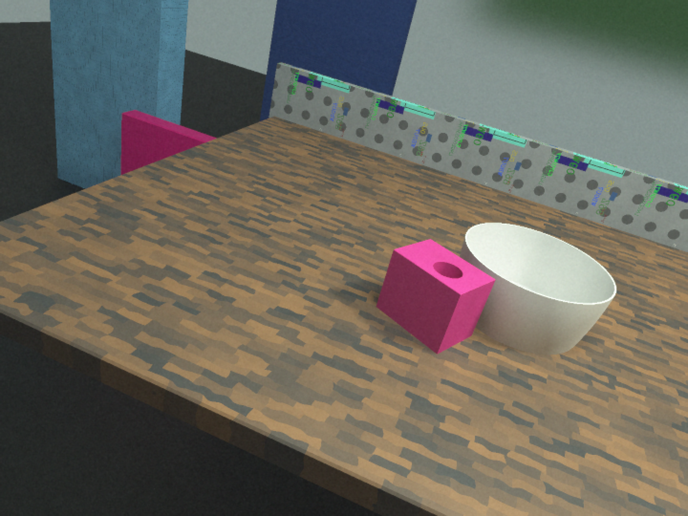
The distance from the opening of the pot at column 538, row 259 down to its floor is 7 cm.
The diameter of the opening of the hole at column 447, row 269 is 3 cm.
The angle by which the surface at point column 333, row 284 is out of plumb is 90°.
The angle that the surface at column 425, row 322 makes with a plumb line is 0°.
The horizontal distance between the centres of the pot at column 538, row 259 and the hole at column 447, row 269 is 14 cm.
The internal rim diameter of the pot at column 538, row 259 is 17 cm.
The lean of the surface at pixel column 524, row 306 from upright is 5°.
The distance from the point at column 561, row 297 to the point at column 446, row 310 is 24 cm.
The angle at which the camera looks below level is 29°.
